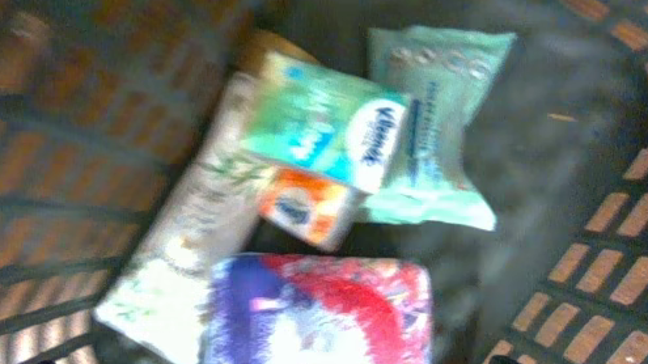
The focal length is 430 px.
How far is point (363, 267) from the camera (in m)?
0.233
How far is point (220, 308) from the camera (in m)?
0.235
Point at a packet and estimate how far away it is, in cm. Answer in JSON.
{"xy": [439, 63], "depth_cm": 23.7}
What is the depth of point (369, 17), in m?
0.274
